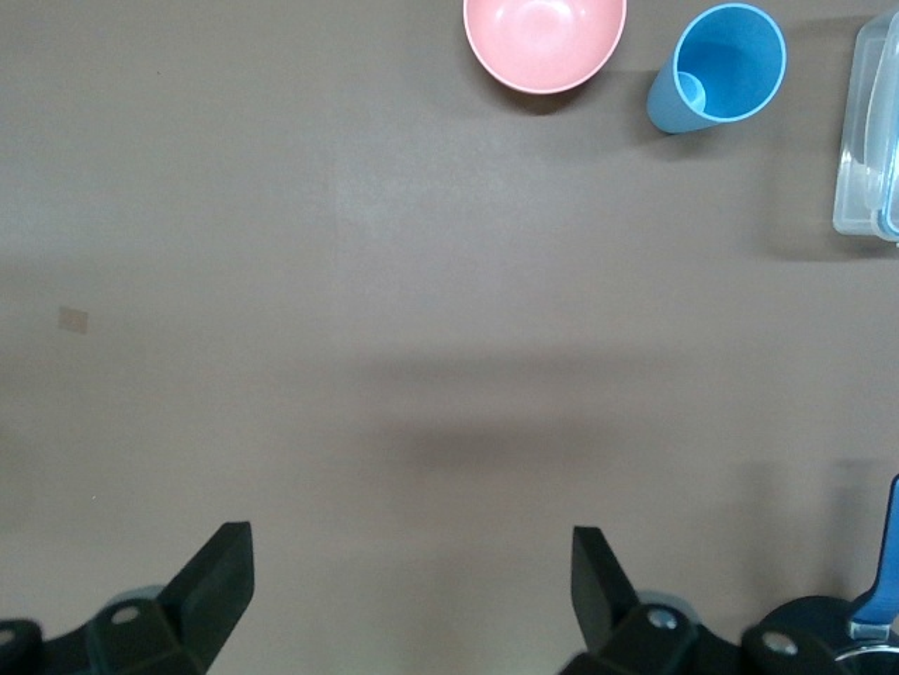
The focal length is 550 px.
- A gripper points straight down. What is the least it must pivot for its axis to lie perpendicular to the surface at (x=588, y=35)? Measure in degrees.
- ~42°.
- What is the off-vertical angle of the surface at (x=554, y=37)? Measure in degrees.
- ~79°.
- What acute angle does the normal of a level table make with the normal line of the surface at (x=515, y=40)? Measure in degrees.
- ~11°.
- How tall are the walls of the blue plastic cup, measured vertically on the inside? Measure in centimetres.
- ~9.8 centimetres.
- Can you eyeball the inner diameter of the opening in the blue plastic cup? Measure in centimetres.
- ~7.6 centimetres.
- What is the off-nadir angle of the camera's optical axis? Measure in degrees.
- ~9°.
